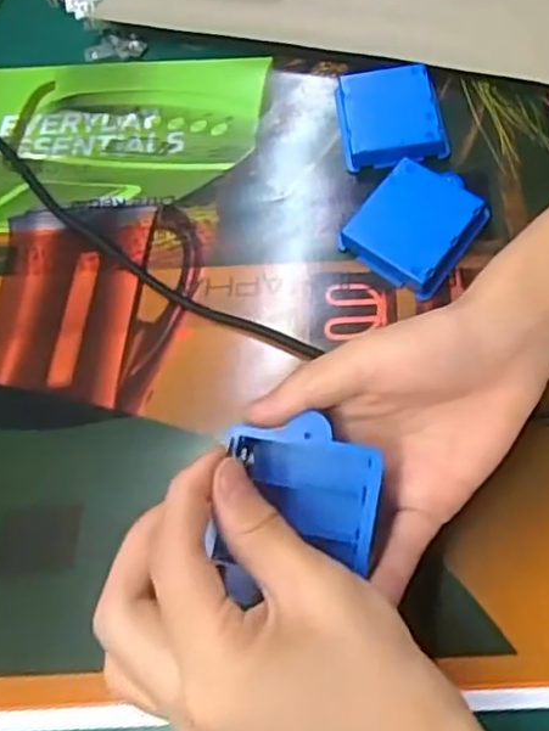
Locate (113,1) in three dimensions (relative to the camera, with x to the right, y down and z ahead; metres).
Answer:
(-0.116, -0.259, 0.498)

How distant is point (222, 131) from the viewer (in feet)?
1.502

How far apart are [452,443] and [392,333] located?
2.28 inches

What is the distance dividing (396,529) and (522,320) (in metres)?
0.103

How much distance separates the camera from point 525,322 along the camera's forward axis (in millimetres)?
317

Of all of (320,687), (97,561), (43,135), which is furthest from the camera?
(43,135)

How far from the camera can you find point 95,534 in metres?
0.390

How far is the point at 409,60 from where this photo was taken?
0.435m

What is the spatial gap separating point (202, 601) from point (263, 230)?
0.724 ft

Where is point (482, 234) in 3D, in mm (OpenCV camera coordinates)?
(120, -75, 401)

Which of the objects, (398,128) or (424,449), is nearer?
(424,449)

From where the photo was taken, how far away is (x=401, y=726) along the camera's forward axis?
0.841 ft

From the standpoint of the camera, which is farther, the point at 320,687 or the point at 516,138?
the point at 516,138

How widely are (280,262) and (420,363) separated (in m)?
0.139

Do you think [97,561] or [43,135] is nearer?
[97,561]

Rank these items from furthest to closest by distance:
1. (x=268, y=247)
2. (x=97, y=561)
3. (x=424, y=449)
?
(x=268, y=247) > (x=97, y=561) > (x=424, y=449)

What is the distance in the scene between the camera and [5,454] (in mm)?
413

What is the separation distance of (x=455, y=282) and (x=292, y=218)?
4.11 inches

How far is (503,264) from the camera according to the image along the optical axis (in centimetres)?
32.7

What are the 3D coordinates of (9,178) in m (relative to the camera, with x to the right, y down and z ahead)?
(-0.162, -0.120, 0.471)

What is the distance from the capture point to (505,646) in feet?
1.120

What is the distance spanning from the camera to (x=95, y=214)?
1.491ft

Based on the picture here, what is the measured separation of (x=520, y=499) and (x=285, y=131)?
0.256 meters
